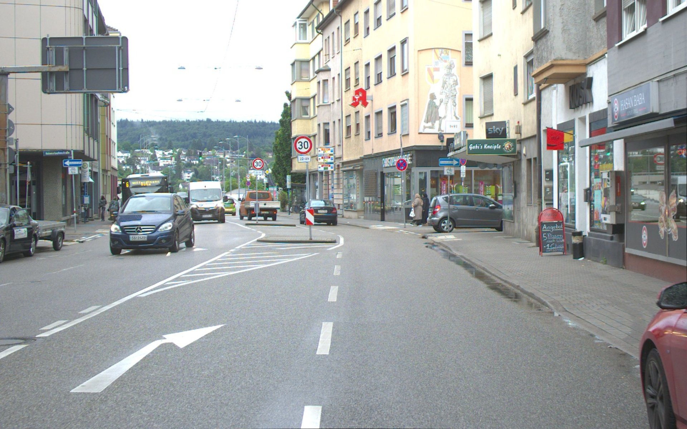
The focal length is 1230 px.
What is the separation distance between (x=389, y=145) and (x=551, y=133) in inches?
1433

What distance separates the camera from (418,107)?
6120 centimetres

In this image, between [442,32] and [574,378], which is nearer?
[574,378]

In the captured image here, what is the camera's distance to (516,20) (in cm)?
4063

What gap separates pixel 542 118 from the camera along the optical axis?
36.1m

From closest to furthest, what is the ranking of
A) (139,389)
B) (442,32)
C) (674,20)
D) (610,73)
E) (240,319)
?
(139,389), (240,319), (674,20), (610,73), (442,32)

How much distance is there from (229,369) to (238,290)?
8.46 metres

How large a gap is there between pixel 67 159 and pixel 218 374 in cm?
4815

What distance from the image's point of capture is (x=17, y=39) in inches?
2130

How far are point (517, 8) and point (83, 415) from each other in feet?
110

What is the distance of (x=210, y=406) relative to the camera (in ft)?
29.2

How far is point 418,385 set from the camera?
9.92 meters

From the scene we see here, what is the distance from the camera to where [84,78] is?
3921 centimetres

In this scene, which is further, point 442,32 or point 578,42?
point 442,32

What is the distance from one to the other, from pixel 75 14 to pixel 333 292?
1532 inches

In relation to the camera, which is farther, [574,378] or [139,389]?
[574,378]

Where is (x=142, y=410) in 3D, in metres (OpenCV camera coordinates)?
(-1.42, 1.42, 8.73)

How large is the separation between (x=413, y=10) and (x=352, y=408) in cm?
5527

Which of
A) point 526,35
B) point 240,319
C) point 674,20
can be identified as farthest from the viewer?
point 526,35

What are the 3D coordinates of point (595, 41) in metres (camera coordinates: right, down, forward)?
(5.60, -3.69, 27.01)

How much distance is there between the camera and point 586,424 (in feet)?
27.4

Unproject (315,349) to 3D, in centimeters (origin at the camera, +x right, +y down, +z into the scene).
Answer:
(-26, 137, 1218)

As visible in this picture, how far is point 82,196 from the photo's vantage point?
6261cm
